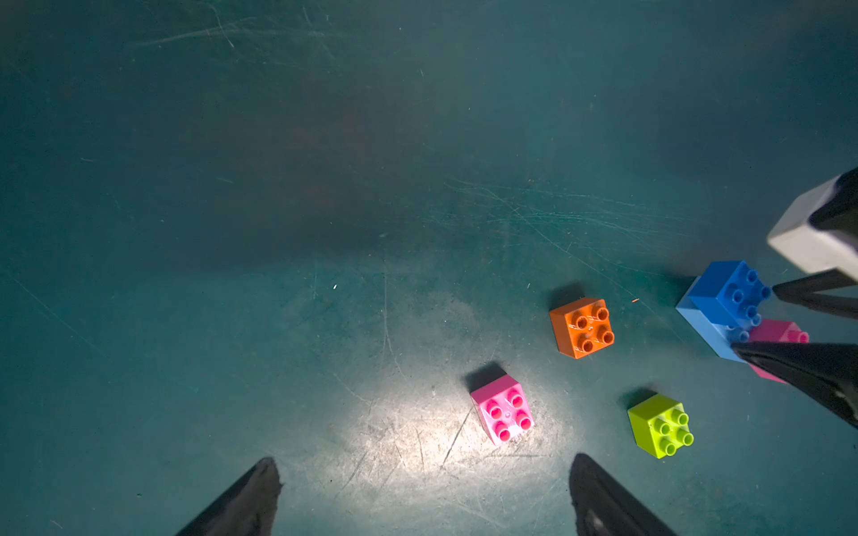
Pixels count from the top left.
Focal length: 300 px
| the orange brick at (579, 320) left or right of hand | right |
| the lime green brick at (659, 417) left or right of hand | right |
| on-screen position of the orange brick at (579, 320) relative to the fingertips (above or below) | above |
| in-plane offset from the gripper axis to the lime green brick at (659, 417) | 18 centimeters to the right, then 10 centimeters down |
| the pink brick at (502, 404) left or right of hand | right |
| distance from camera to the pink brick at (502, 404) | 20 centimeters |
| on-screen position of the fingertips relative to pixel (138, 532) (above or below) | above |
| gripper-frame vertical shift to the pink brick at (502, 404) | 7 centimeters down |
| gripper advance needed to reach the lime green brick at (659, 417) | 9 centimeters |
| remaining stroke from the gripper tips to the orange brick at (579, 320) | 11 centimeters |
